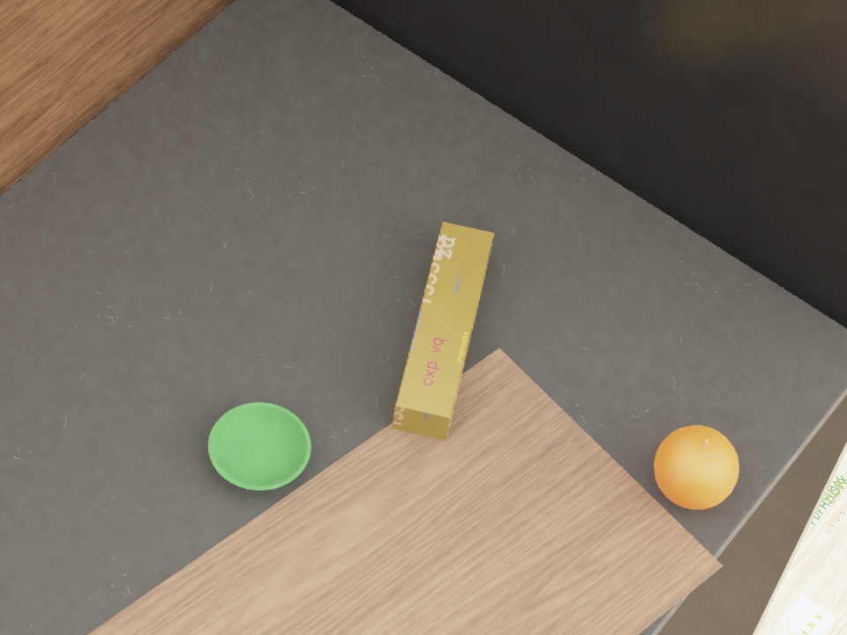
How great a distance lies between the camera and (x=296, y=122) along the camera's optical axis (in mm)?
1862

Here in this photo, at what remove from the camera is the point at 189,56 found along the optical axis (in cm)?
189.5

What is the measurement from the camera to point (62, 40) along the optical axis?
1.743 meters

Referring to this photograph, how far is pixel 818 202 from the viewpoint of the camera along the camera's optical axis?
67.51 inches

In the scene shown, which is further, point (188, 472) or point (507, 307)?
point (507, 307)

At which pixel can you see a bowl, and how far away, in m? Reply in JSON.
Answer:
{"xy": [259, 446], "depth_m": 1.660}

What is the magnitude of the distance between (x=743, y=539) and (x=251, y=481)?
0.667 meters

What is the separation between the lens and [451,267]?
173.8cm

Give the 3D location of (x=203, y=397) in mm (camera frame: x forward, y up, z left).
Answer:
(1687, -65, 178)

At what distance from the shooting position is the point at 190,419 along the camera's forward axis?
65.91 inches

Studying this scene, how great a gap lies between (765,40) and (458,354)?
0.350 meters

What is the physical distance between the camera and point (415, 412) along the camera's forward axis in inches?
65.25

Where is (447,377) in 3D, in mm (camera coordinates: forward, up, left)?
(1675, -48, -20)

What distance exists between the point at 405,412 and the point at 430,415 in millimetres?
20

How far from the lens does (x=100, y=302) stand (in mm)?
1731

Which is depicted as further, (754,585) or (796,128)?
(754,585)

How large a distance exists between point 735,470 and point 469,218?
1.124ft

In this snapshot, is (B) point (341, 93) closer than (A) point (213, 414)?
No
